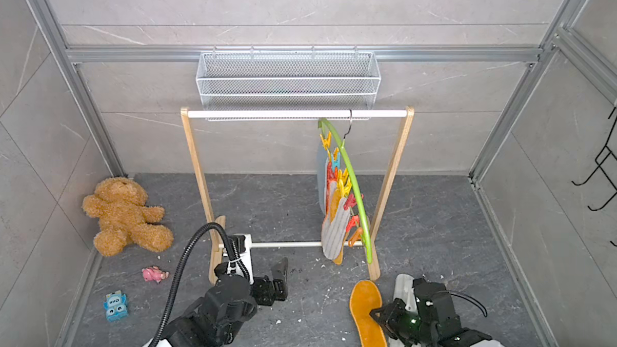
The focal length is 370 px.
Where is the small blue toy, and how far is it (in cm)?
(116, 302), 92.8 cm
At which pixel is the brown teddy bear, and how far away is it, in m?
(130, 221), 1.025 m
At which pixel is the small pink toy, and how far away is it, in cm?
(153, 273), 96.5 cm
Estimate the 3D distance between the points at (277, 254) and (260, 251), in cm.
5.0
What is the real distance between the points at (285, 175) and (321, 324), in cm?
51.4
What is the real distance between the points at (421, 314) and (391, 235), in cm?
38.9
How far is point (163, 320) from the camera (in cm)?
54.5
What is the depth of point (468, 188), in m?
1.22
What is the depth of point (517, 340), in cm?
89.4
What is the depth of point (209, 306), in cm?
56.9
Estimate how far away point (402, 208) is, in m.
1.15
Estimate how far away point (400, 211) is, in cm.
114.4
